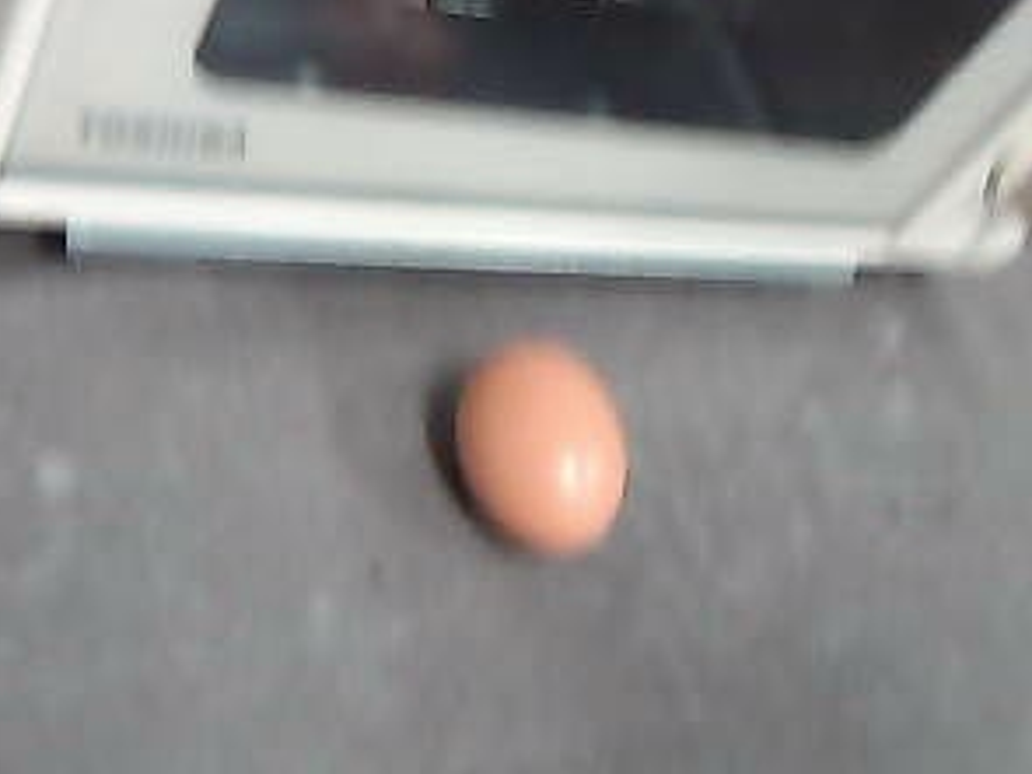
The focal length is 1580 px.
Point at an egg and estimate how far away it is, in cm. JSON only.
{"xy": [536, 415], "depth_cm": 41.0}
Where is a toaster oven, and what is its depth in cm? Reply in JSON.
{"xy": [683, 22], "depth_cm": 39.8}
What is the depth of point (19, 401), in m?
0.375
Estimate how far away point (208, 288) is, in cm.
42.2
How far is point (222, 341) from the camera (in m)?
0.415
